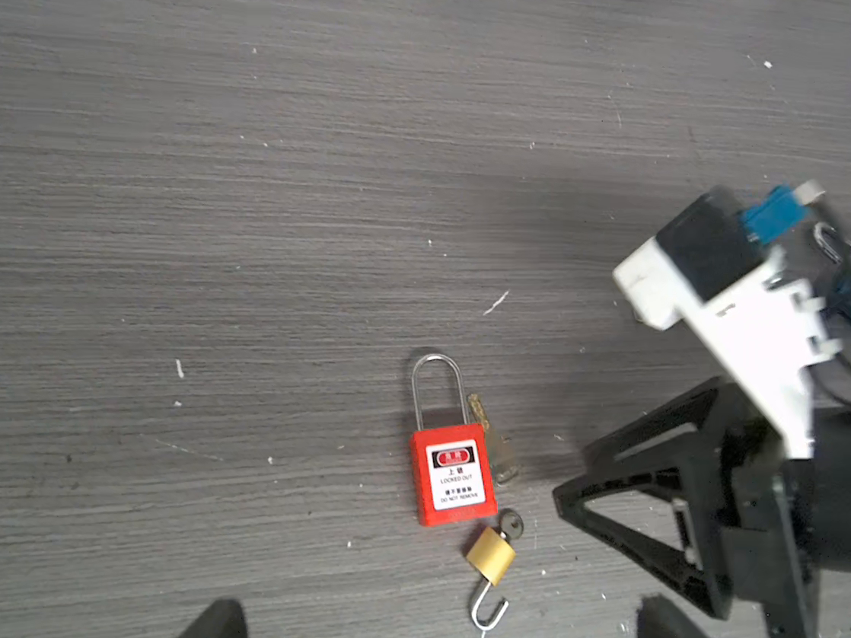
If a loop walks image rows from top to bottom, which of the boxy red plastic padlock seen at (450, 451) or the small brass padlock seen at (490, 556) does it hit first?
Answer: The boxy red plastic padlock
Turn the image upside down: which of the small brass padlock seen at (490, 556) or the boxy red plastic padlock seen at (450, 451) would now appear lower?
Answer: The boxy red plastic padlock
